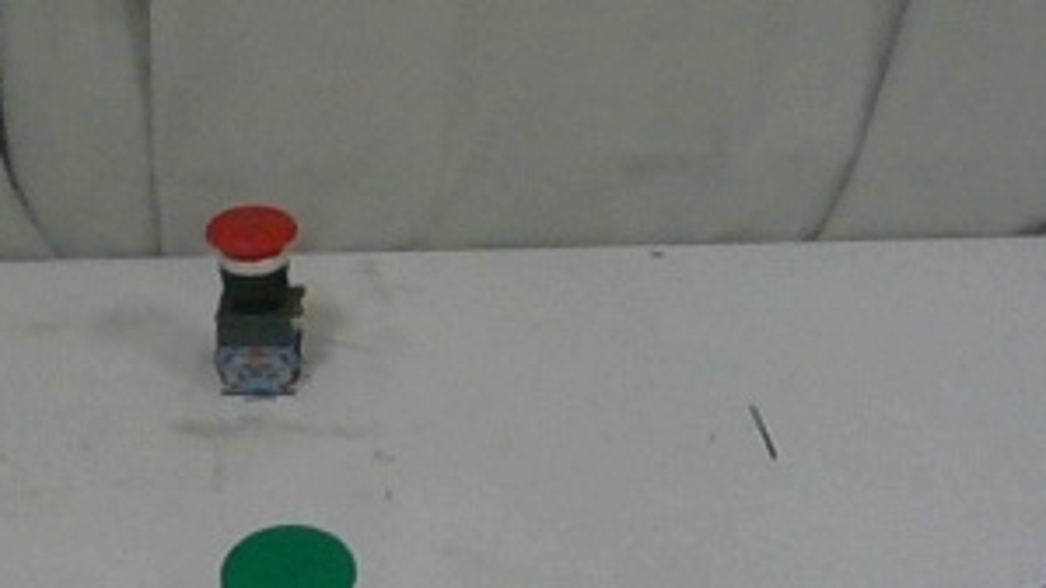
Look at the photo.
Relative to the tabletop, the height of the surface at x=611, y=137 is 66 mm.
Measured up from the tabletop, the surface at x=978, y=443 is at 0 mm.
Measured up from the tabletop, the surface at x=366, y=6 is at 137 mm.
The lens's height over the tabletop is 333 mm.
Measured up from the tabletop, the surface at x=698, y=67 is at 102 mm.
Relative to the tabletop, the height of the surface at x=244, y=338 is 29 mm.
